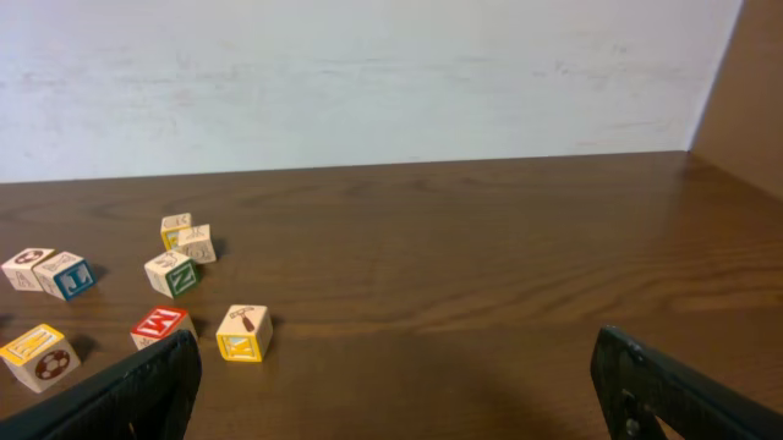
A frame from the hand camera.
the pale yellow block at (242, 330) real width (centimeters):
4.2
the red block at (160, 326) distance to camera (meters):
0.291
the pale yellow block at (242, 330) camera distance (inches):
11.4
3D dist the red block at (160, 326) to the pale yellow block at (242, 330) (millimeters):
62
